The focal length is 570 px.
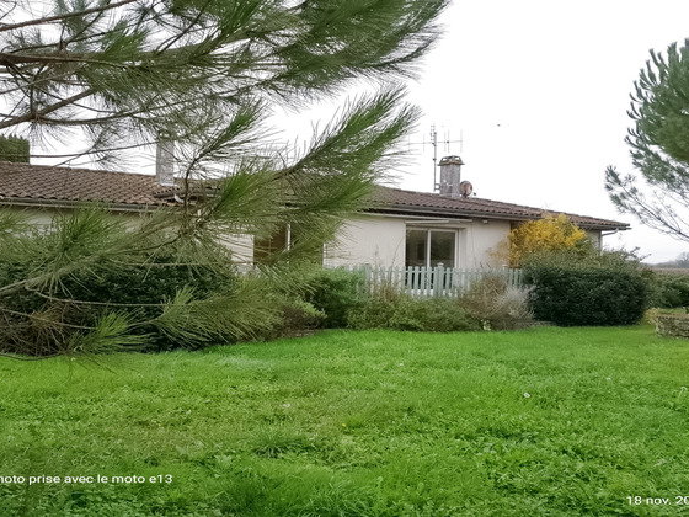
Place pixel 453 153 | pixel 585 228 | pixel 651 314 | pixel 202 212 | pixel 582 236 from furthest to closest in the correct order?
1. pixel 453 153
2. pixel 585 228
3. pixel 582 236
4. pixel 651 314
5. pixel 202 212

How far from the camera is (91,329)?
236cm

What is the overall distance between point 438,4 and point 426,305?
828cm

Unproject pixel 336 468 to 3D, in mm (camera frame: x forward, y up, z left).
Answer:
(3959, -1461, 57)

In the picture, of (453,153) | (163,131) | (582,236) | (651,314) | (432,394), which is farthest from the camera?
(453,153)

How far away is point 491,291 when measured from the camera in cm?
1283

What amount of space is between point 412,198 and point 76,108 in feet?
45.5

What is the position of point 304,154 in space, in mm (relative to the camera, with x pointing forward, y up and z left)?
(2479, 454, 176)

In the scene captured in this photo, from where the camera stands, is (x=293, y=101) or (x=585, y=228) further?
(x=585, y=228)

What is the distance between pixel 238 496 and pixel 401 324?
8128 mm

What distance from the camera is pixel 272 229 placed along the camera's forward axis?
254 cm

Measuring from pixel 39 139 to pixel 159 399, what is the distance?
2983 millimetres

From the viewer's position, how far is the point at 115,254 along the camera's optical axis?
2136 mm

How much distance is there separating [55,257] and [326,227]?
45.2 inches

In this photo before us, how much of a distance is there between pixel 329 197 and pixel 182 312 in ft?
2.74

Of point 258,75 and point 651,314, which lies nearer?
point 258,75

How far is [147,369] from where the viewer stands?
6536 millimetres

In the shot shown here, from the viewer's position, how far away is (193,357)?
7.86 meters

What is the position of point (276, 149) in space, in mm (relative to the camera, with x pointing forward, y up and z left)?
(2400, 461, 290)

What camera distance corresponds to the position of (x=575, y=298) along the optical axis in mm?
13558

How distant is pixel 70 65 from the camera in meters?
2.91

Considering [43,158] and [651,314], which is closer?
[43,158]

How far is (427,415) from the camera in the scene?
520cm
